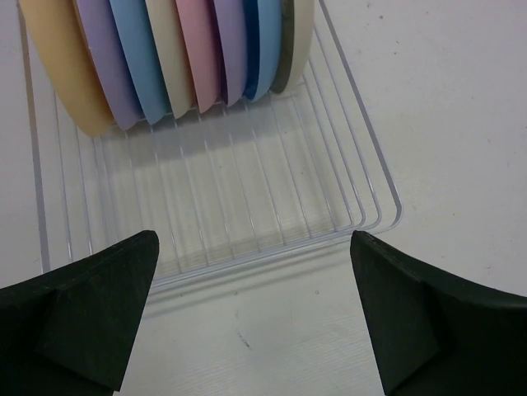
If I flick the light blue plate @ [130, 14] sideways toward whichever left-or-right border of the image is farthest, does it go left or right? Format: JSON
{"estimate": "right"}
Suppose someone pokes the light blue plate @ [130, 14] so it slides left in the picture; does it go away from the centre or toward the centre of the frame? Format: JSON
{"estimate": "away from the centre"}
